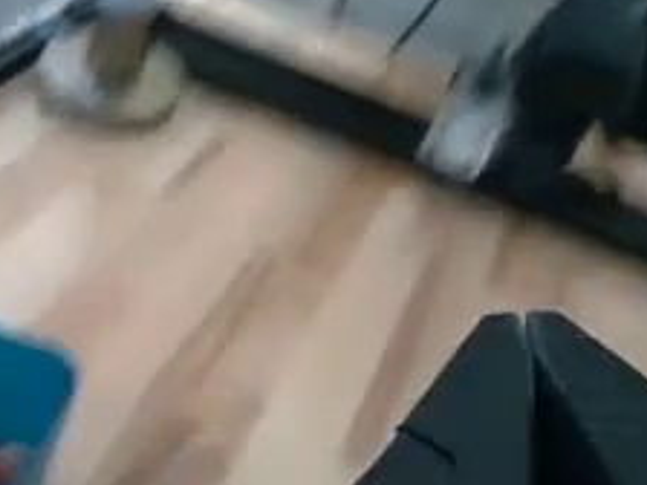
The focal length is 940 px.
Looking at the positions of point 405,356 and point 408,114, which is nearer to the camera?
point 405,356

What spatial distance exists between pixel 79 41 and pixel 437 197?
0.930 feet

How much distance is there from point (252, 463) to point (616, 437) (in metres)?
0.41

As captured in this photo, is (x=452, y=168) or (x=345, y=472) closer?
(x=345, y=472)

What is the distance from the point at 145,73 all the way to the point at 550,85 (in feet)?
0.95

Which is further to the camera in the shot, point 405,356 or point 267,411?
point 405,356

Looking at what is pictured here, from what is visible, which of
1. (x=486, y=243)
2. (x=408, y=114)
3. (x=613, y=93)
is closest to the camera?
(x=613, y=93)

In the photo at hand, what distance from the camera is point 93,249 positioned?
0.57 meters

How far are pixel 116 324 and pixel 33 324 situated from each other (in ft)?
0.14

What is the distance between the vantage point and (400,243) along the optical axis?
64.0 centimetres

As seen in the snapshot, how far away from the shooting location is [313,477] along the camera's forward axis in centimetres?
47.3

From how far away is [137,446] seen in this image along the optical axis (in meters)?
0.47

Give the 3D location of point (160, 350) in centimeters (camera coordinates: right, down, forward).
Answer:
(-8.5, 5.7, 51.7)

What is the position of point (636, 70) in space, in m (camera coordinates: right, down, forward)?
(0.209, -0.114, 0.598)

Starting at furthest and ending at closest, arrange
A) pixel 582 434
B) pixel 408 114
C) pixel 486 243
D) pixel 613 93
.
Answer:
pixel 408 114
pixel 486 243
pixel 613 93
pixel 582 434

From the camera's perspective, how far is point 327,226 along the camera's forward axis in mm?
637

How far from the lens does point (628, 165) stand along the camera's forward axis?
2.583 ft

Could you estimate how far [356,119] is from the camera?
28.71 inches

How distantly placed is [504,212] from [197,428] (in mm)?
316

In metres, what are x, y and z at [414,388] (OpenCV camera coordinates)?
(0.053, 0.083, 0.537)

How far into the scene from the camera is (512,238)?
680 millimetres

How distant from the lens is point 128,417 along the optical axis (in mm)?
478

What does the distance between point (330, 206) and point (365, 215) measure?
2.5 cm
